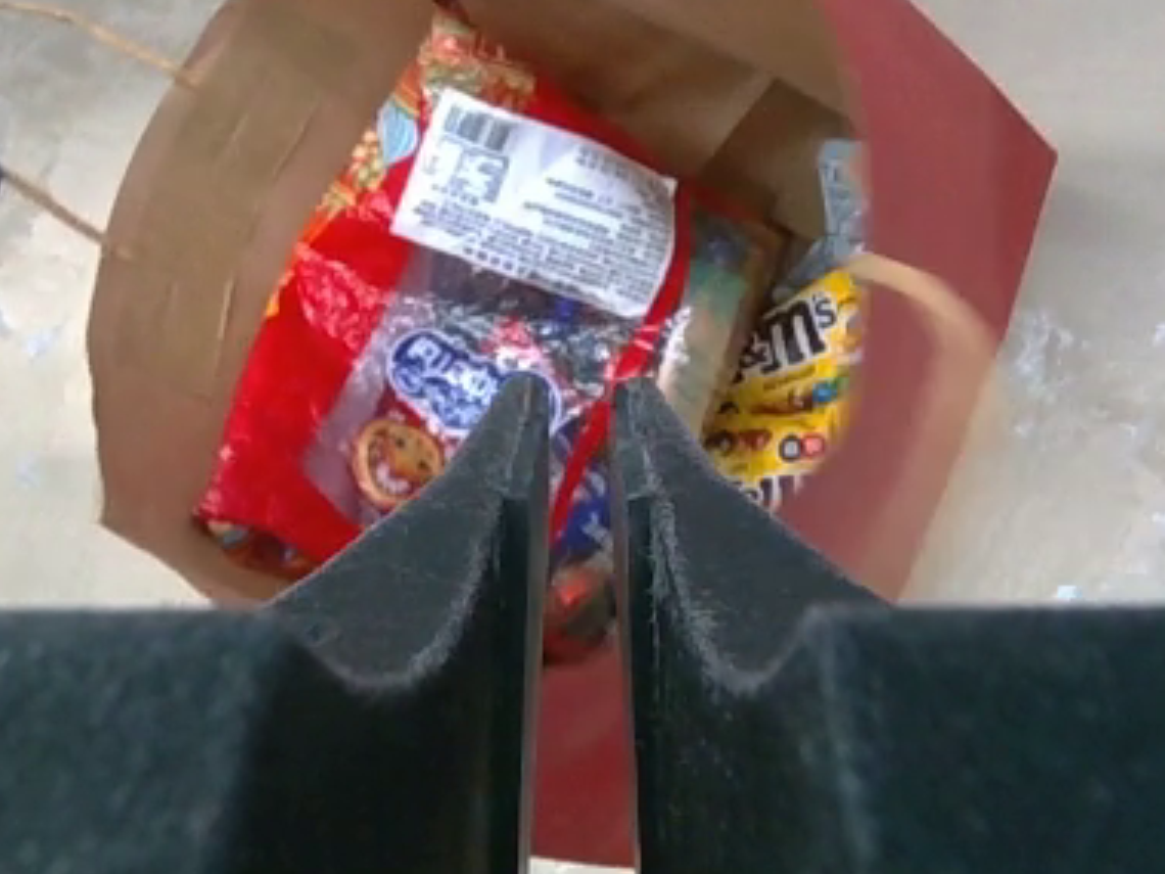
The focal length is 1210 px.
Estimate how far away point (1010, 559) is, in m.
0.49
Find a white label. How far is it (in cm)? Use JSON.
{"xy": [516, 194], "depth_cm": 43.3}
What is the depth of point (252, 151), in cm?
43.4
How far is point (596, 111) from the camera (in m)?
0.45
